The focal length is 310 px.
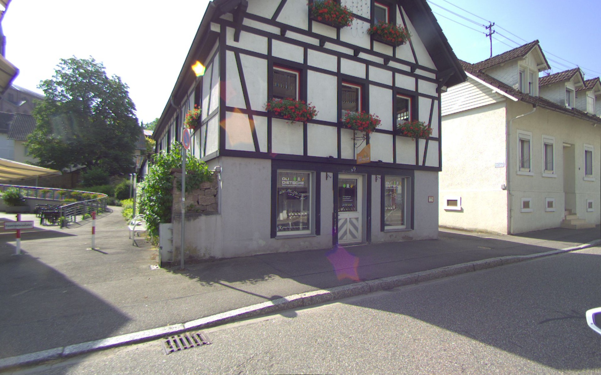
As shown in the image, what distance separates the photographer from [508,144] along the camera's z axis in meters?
12.6

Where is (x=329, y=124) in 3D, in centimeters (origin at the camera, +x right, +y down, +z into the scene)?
(74, -176, 860)

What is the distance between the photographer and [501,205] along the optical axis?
12.5 meters

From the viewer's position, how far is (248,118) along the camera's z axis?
7.46 metres

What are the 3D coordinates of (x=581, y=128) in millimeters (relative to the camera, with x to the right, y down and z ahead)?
(14642, -3078, 16198)

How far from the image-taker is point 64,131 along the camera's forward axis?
3644 centimetres

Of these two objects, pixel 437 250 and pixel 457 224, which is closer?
pixel 437 250

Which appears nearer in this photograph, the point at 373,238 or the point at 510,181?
the point at 373,238

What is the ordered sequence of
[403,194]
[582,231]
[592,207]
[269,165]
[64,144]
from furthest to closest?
[64,144]
[592,207]
[582,231]
[403,194]
[269,165]

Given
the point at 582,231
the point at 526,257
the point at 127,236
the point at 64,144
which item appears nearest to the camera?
the point at 526,257

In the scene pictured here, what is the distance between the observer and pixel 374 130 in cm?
940

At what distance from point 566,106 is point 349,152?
13.6m

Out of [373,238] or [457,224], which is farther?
[457,224]

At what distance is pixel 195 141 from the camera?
922 centimetres

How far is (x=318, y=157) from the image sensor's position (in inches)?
329

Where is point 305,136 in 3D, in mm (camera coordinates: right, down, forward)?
(60, -1344, 8128)

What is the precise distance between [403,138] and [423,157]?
1068 millimetres

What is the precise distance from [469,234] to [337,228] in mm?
6246

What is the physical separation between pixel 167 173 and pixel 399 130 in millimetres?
6733

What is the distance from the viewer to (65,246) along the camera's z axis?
872 centimetres

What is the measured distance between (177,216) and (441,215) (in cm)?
1247

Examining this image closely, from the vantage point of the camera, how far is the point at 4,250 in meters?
7.96

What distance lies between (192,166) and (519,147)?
1386cm
